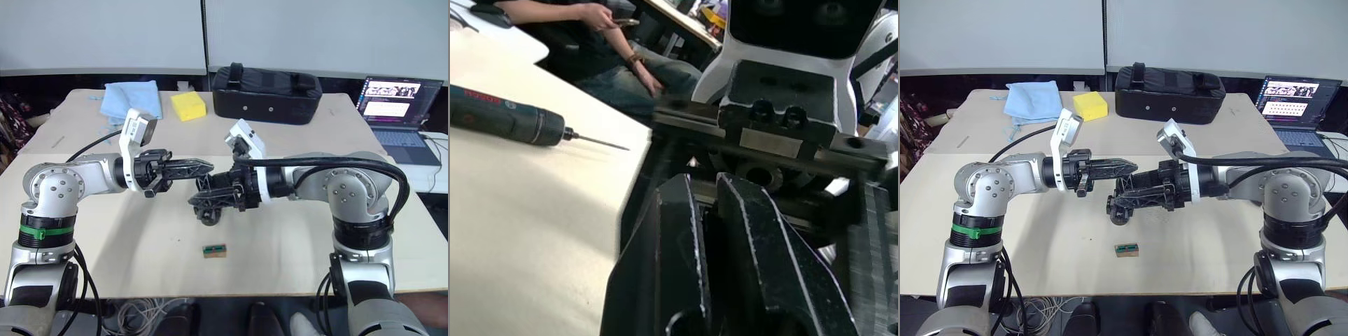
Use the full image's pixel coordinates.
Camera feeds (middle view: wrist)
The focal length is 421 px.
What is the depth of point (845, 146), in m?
0.129
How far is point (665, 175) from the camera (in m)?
0.137
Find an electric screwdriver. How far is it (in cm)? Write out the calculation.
Location: (467, 110)
Opposite edges: (499, 136), (508, 100)
Size in the image = √((508 - 499)² + (136 - 100)²) = 37 px
Real size ≈ 3.6 cm
Depth = focal length × real size / size in the image = 421 × 3.6 / 37 = 41.0 cm
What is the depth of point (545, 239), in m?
0.351
